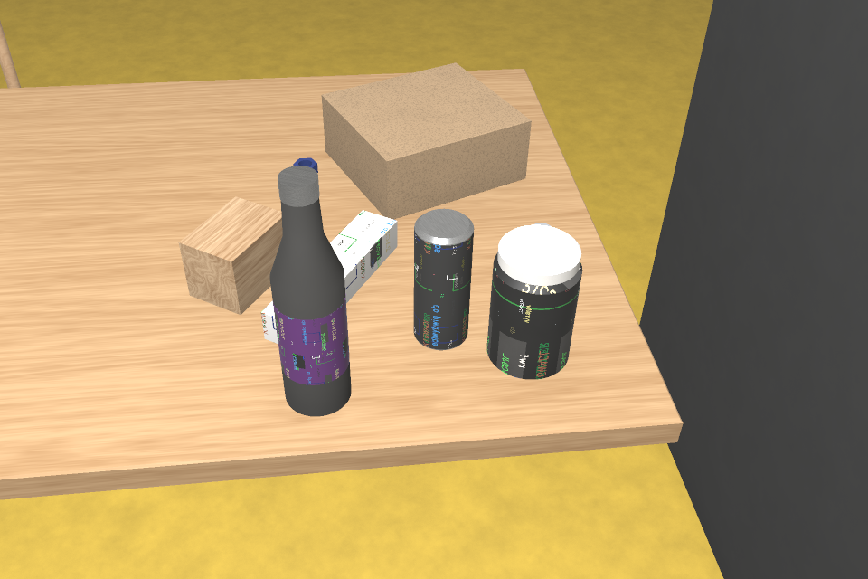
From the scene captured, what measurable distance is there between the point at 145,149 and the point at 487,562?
2.678 feet

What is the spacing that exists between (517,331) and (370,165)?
323 mm

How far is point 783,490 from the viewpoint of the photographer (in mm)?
1175

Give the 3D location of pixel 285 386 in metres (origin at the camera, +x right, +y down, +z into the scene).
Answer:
(-0.132, 0.086, 0.774)

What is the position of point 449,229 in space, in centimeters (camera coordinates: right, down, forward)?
(1.4, -5.3, 76.7)

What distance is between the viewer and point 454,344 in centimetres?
83.6

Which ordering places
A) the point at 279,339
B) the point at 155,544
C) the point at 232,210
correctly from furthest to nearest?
the point at 155,544 > the point at 232,210 > the point at 279,339

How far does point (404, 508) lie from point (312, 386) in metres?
0.783

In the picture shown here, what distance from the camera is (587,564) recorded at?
1401mm

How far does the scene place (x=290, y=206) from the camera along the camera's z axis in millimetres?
651

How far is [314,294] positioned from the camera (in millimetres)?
687

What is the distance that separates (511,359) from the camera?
79.7 cm

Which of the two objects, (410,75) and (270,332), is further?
(410,75)

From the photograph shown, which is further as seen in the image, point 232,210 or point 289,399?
point 232,210

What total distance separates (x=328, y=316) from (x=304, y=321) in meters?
0.020

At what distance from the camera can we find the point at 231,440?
75.3 centimetres

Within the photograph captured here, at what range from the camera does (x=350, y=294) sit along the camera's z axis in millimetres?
893
